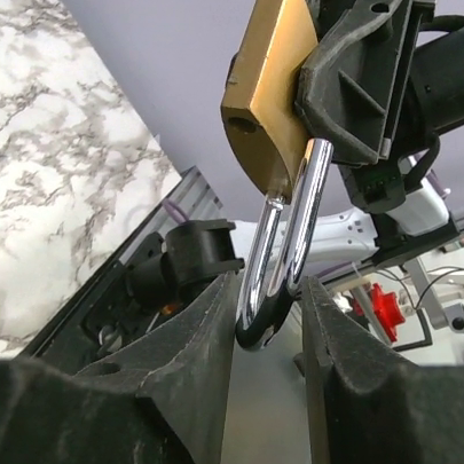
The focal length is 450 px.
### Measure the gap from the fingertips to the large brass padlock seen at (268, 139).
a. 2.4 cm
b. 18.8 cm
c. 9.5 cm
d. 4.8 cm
d

